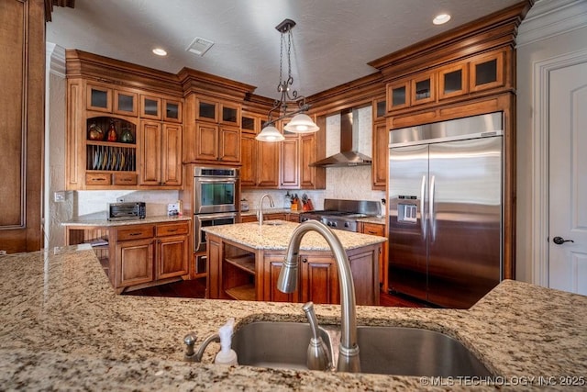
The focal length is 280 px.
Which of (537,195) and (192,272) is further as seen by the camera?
(192,272)

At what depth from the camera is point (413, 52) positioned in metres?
2.91

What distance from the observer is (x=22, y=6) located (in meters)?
1.54

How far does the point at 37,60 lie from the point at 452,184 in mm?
3260

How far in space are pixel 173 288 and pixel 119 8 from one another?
2.97 metres

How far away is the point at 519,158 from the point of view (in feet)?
8.18

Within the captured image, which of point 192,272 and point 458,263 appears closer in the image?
point 458,263

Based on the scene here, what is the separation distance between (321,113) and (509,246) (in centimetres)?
313

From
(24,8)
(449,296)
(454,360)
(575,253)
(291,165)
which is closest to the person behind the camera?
(454,360)

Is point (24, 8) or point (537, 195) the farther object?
point (537, 195)

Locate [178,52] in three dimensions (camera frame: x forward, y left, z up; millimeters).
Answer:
(3049, 1262, 1569)

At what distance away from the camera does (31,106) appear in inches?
60.8

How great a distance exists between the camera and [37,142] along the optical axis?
1.57m

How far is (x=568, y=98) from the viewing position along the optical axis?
2242 millimetres

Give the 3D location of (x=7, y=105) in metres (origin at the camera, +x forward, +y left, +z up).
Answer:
(1.48, 1.52, 0.48)

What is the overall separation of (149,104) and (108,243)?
5.99ft

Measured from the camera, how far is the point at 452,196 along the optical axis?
2.70 metres

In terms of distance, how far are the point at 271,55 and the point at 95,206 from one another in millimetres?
2904

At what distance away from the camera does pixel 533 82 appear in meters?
2.41

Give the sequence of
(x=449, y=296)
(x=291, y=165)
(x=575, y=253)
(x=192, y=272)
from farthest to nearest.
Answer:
(x=291, y=165) → (x=192, y=272) → (x=449, y=296) → (x=575, y=253)

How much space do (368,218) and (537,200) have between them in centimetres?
173

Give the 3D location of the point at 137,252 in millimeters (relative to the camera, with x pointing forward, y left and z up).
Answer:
(3367, 1894, -689)

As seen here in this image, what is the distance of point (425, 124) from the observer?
2920 millimetres
